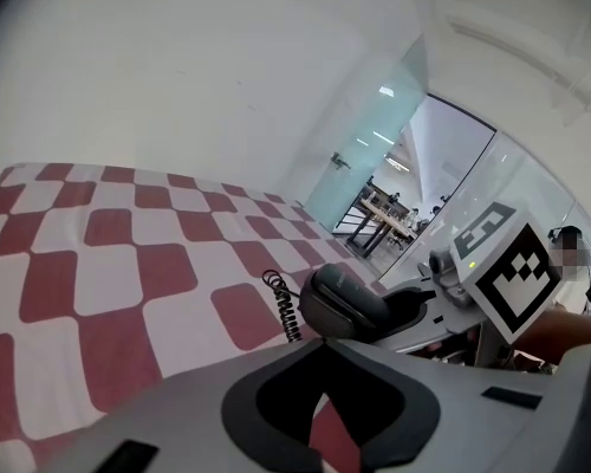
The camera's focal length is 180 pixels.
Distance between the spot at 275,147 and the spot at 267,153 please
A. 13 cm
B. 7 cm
B.

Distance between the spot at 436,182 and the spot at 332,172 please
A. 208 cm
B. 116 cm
A.

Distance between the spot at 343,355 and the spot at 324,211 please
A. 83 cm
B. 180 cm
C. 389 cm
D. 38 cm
B.

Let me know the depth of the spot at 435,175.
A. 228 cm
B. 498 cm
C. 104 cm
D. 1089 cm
A.

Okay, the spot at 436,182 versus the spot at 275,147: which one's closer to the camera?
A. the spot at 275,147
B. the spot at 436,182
A.

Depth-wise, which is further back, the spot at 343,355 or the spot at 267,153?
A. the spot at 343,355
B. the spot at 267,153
B.

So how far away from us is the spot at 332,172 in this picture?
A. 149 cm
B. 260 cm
A.

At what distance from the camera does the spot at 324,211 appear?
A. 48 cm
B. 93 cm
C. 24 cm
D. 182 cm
D.

